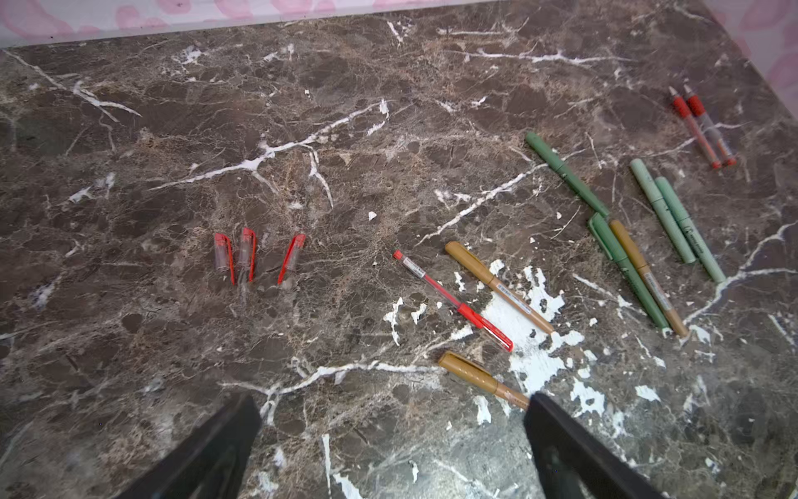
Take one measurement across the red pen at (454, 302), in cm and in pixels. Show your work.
Actual size ≈ 14.8 cm
Edge pixels: (393, 254), (512, 348)
Apparent size = √((512 − 393)² + (348 − 254)²) = 152 px
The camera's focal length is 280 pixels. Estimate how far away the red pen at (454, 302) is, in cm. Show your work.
Distance = focal length × actual size ÷ apparent size = 280 × 14.8 ÷ 152 = 27.3 cm
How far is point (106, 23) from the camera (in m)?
0.348
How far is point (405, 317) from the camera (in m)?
0.284
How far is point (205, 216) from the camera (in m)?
0.287
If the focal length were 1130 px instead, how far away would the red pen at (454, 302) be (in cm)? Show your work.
Distance = focal length × actual size ÷ apparent size = 1130 × 14.8 ÷ 152 = 110.0 cm
